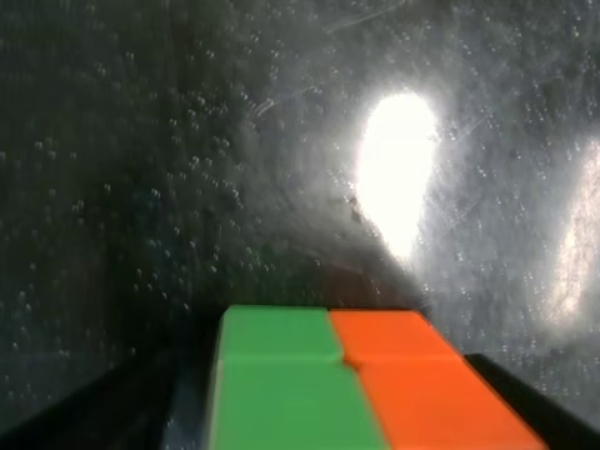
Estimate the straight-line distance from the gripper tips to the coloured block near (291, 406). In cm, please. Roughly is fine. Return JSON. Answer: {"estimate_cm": 3}
